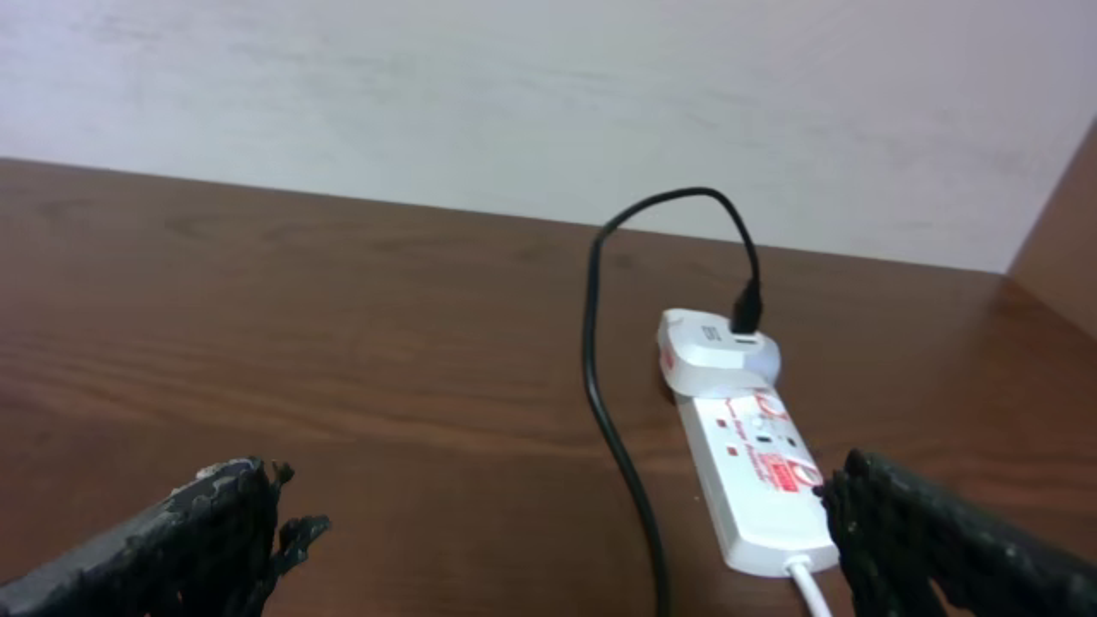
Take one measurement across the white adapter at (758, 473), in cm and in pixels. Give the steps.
Actual size ≈ 15.7 cm
Endpoints: (706, 314), (792, 574)
Size in pixels = √((792 - 706)² + (574 - 314)²) = 274 px
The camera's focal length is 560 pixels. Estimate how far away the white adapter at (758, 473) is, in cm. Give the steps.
Depth = focal length · actual size / size in pixels = 560 · 15.7 / 274 = 32.1 cm
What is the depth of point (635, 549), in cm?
28.1
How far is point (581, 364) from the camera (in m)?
0.400
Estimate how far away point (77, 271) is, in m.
0.445
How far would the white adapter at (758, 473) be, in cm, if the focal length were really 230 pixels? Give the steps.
Depth = focal length · actual size / size in pixels = 230 · 15.7 / 274 = 13.2 cm
